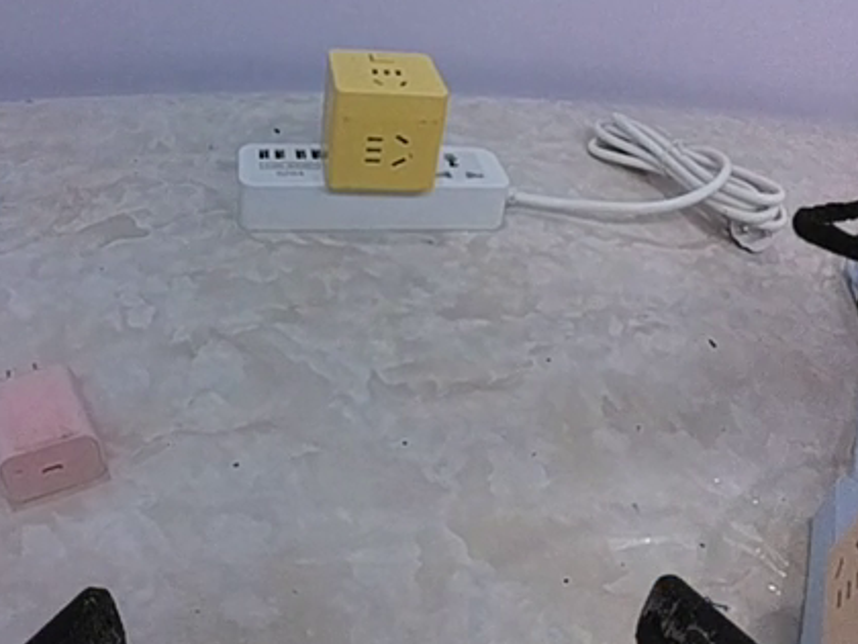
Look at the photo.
If this scene were split into depth-ordered layers for compositing, would the layer for the yellow cube at pixel <385, 97> sit above the layer for the pink adapter? Answer: no
To make the centring error on the pink adapter worse, should the camera be rotated left or right? Answer: right
Which side of the pink adapter do I nudge, right or left, so it ends up farther from the middle of the image? Answer: right
